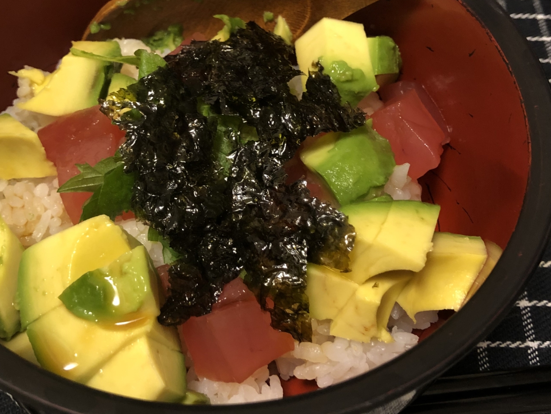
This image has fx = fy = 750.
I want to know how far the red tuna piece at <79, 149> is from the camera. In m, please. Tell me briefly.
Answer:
Measured from the camera, the red tuna piece at <79, 149> is 0.152 metres away.
